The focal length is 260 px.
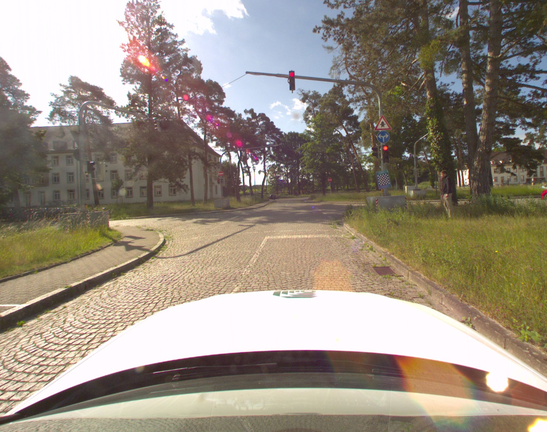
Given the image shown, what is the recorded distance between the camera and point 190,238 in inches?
434

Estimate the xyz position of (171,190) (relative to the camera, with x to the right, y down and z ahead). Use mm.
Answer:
(-21188, -5535, 56680)

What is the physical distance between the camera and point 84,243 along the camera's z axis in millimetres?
8856

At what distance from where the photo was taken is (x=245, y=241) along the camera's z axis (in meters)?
8.86

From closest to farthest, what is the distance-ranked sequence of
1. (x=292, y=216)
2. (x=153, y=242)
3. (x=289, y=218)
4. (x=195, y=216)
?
(x=153, y=242) < (x=289, y=218) < (x=292, y=216) < (x=195, y=216)

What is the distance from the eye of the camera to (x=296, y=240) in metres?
8.47

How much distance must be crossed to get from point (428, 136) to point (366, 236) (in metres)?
8.12

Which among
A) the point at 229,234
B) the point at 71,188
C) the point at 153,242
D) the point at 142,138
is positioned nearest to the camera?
the point at 153,242

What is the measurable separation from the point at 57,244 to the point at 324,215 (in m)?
12.5

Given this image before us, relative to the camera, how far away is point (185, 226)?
1546 cm

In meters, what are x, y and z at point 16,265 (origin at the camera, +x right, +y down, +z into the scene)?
(-5.78, 1.07, 6.52)

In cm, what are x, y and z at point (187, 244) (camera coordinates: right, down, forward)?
(-287, 93, 924)

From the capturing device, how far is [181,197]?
178 feet

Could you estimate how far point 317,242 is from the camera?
7.93 meters

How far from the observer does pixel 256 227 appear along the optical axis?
12265 mm

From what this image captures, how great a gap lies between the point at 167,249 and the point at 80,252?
2.23m

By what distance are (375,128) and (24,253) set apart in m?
12.9

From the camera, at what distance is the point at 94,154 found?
5471 centimetres

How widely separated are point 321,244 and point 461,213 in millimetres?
5640

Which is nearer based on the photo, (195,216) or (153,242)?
(153,242)

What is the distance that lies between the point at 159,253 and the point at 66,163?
61.8m

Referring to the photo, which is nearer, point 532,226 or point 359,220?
point 532,226

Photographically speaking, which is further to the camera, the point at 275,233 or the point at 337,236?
the point at 275,233
